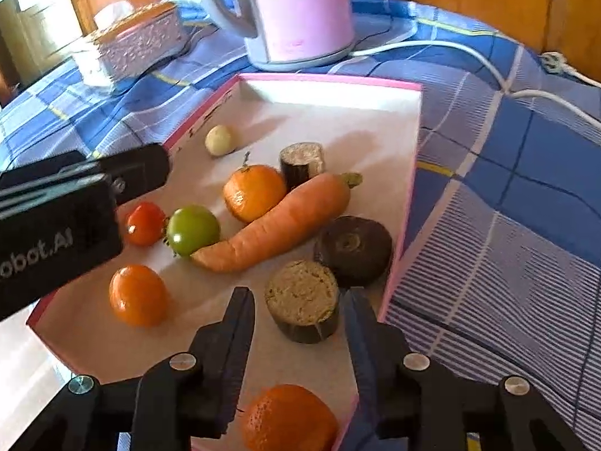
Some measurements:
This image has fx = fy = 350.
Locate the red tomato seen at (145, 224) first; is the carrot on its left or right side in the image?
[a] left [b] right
b
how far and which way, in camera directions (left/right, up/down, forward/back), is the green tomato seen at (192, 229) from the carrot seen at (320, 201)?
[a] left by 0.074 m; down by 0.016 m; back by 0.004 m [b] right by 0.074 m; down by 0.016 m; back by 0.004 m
a
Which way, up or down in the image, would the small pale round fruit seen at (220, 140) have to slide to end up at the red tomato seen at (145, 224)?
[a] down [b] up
a
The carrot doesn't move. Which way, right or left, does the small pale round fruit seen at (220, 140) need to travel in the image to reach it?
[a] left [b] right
b
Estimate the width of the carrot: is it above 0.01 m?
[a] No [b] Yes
b
